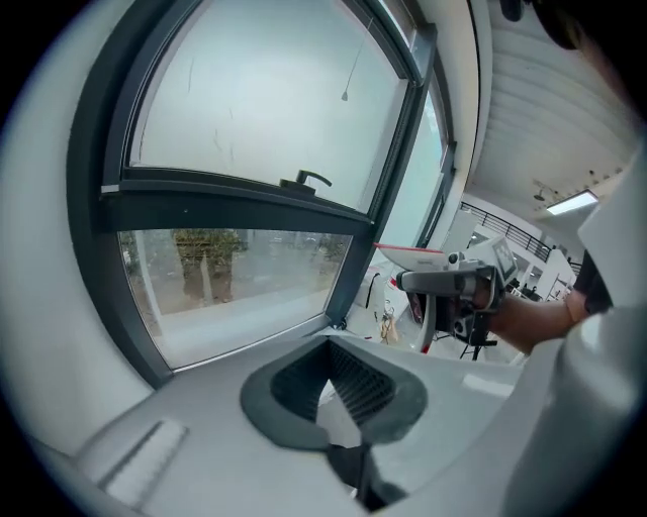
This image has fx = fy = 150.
Pixel (251, 163): less than 100 mm from camera? Answer: No.
Depth-wise, which is further back, the squeegee near (419, 252) or pixel (276, 218)? Tell me briefly. Answer: Pixel (276, 218) is the more distant one.
Pixel (335, 359) is how far from the camera? [mm] Tell me briefly. Answer: Approximately 94 mm.
From this vantage point, how far off is pixel (379, 210)? [mm] Tell me briefly. Answer: Somewhere near 670 mm.
So is pixel (314, 140) further from the camera than 300 mm, would you say? Answer: Yes.
Compute the depth of pixel (224, 256) in camera coordinates. [mm] Tell me briefly. Answer: 411 mm from the camera.
Is pixel (421, 200) in excess of 3000 mm from the lens? Answer: No.
Estimate how far the squeegee near (419, 252) lies from pixel (421, 200) in the physical scene. [mm] Tell me briefly. Answer: 1601 mm
